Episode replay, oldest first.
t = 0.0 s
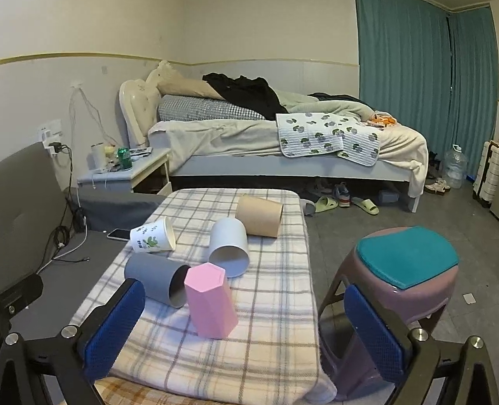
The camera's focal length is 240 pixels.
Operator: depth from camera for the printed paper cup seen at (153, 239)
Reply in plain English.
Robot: It's 43.3cm away.
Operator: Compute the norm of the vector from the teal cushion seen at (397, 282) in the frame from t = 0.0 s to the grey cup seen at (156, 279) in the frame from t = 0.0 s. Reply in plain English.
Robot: ~45.8cm
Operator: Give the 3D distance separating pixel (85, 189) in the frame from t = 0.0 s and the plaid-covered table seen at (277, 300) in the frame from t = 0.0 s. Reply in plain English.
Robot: About 100.1cm, straight-line.
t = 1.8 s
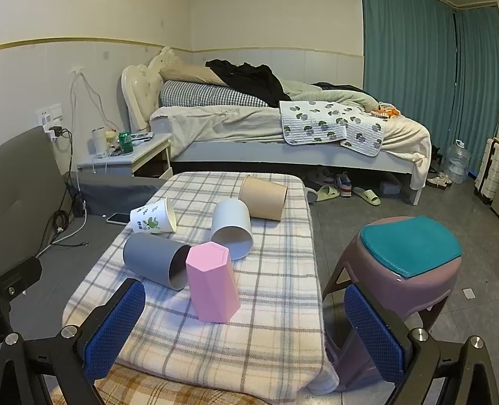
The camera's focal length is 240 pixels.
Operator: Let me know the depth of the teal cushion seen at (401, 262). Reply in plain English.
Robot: That's 42.6cm.
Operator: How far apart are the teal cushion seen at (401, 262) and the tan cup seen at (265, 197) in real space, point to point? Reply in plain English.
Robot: I get 32.7cm.
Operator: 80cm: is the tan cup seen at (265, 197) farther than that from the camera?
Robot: no
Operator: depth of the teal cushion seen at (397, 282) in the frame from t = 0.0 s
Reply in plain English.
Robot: Its depth is about 41.2cm.
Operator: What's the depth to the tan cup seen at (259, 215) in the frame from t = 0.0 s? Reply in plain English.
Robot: About 47.1cm.
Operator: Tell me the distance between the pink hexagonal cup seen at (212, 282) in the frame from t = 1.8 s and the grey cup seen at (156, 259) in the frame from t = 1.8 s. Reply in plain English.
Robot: Roughly 10.5cm in a straight line.
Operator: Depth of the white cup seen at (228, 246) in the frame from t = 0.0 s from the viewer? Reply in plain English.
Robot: It's about 37.5cm away.
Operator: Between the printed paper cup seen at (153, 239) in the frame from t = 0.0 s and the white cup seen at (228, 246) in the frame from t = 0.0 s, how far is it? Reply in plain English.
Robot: Estimated: 16.4cm.
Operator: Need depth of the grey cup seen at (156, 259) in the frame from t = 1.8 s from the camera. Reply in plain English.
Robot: Roughly 31.0cm from the viewpoint.
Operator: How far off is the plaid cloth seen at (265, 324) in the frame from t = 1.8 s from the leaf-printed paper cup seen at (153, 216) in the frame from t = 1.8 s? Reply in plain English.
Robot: 28.0cm or so.
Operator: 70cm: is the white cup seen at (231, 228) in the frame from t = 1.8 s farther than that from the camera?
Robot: no
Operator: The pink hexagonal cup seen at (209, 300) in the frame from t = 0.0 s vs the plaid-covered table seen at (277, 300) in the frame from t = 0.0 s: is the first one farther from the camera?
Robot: no
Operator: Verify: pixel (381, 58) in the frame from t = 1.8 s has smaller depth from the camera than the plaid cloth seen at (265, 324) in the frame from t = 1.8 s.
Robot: no
